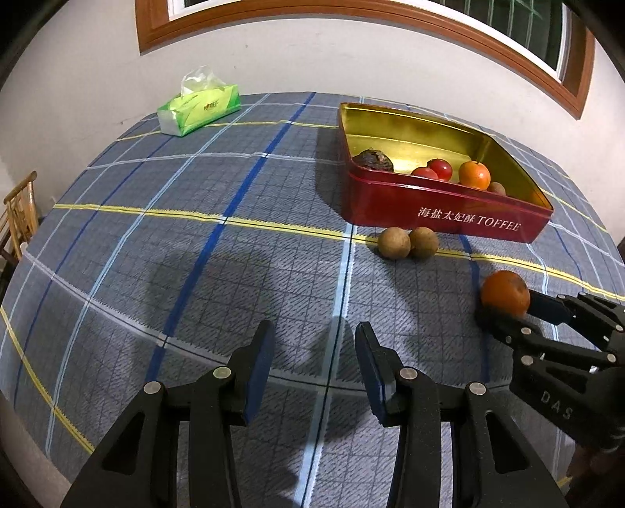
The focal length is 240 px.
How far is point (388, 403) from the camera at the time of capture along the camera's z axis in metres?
0.07

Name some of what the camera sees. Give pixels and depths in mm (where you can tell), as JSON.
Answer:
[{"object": "wooden chair", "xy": [19, 219]}, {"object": "green tissue pack", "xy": [199, 110], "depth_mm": 300}]

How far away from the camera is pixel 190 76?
26.5 cm

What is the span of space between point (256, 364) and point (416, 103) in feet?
2.37

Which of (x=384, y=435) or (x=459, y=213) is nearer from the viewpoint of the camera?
(x=384, y=435)

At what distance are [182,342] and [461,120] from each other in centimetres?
66.4

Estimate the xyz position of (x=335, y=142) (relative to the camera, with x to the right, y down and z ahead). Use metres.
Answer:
(0.027, -0.156, 0.280)

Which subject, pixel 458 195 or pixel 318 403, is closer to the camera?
pixel 318 403

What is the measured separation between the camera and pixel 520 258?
0.18 meters

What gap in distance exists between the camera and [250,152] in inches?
10.28

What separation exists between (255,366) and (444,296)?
0.14 meters

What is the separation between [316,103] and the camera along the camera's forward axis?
1.275 feet

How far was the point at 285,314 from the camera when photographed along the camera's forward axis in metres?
0.14

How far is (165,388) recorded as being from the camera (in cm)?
6.4

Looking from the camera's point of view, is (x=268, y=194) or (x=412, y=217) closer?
(x=412, y=217)

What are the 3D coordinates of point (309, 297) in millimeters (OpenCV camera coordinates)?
(-3, 21, 152)

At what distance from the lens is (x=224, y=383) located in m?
0.07

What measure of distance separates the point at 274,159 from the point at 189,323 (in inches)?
7.71
